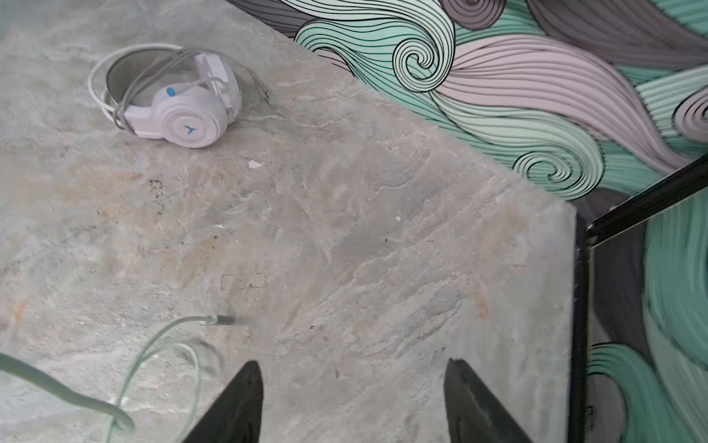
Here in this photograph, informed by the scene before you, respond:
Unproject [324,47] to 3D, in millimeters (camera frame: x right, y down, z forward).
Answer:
(-65, -364, 686)

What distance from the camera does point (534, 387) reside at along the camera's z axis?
0.463 m

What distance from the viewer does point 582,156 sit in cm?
60.2

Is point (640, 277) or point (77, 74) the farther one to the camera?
point (640, 277)

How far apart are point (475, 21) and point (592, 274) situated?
50.6 cm

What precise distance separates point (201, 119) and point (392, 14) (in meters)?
0.396

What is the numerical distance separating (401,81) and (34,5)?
2.264ft

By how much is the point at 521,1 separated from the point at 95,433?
2.440 feet

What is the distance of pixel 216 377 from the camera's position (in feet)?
1.222

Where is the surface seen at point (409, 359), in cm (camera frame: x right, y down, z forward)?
(7.3, 16.7, 43.7)

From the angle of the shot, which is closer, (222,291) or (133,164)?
(222,291)

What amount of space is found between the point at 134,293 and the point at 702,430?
670mm

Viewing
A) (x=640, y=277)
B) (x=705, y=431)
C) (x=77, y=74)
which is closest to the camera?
(x=705, y=431)

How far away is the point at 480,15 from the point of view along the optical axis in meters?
0.518

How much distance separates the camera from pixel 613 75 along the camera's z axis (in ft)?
1.607

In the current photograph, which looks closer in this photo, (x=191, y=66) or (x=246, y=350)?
(x=246, y=350)

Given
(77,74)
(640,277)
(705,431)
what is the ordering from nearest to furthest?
(705,431)
(77,74)
(640,277)

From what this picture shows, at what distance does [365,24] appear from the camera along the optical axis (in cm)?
61.4

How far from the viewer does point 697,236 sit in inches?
19.11

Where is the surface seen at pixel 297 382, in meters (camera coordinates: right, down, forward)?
(-0.066, 0.174, 0.391)

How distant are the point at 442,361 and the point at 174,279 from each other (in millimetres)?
361

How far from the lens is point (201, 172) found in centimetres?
48.2

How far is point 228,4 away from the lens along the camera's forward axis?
2.244ft
